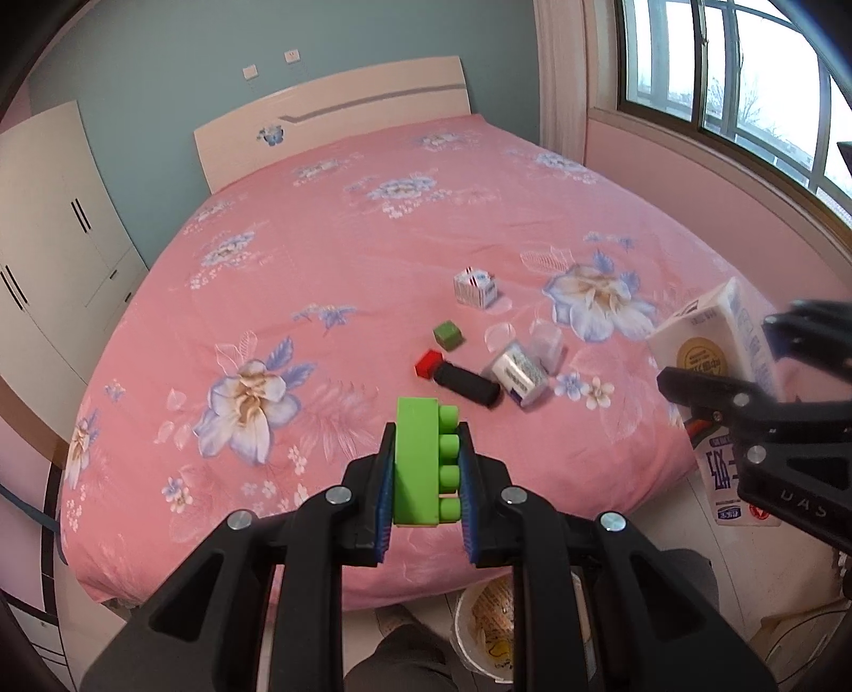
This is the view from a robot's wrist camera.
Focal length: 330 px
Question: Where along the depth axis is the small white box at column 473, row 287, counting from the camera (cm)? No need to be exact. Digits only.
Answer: 50

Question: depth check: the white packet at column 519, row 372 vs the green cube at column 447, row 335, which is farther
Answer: green cube

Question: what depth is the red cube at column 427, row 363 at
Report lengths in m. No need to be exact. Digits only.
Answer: 0.44

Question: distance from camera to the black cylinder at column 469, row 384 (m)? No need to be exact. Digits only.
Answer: 0.40

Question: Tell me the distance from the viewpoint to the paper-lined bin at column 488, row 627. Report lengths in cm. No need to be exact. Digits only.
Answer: 58

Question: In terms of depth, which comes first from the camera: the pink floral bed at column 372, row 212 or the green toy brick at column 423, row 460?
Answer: green toy brick

